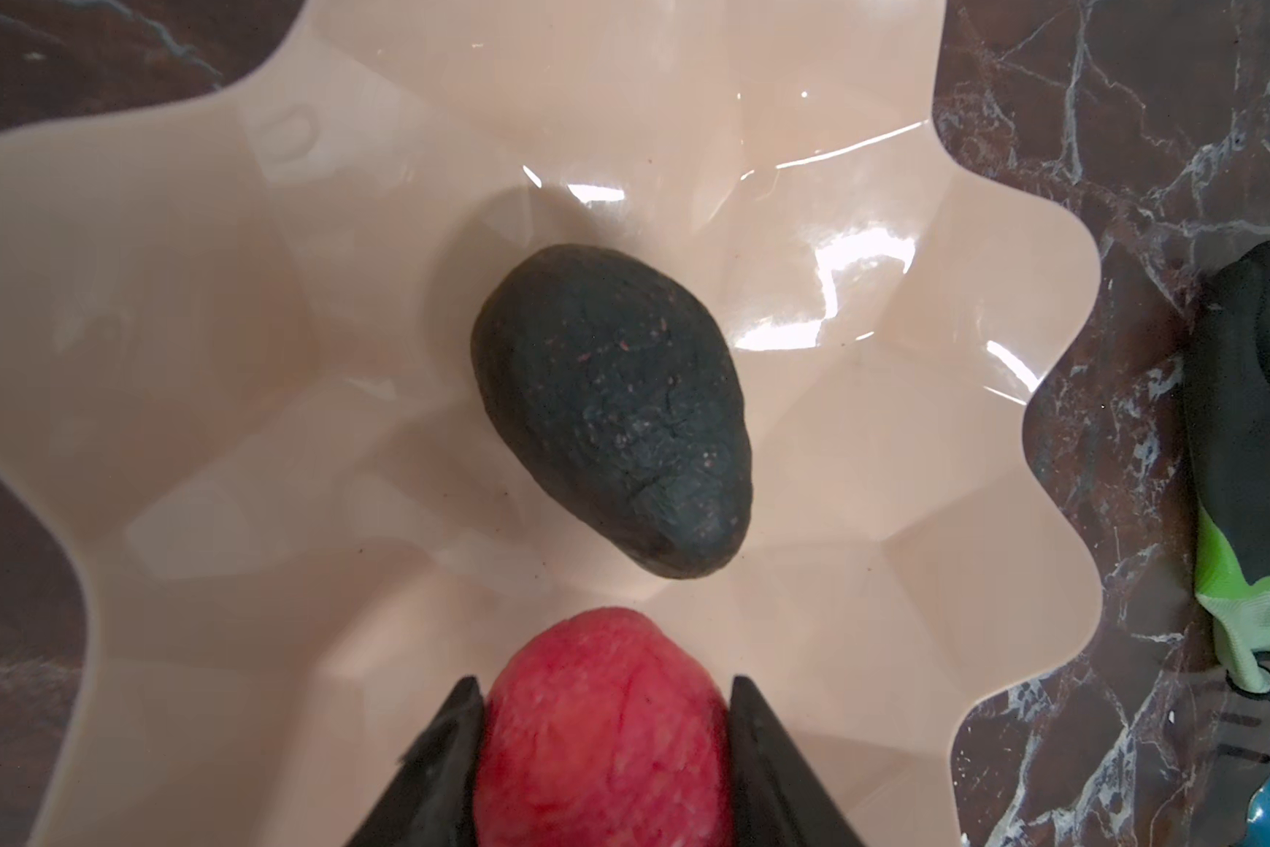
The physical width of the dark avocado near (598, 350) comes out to 5.3 centimeters.
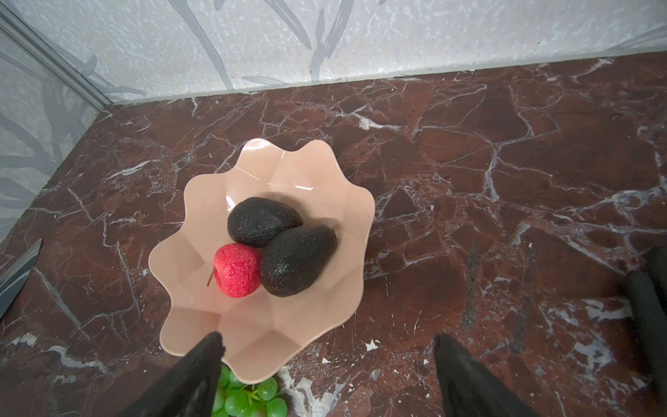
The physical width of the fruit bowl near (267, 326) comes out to 24.0 centimeters.
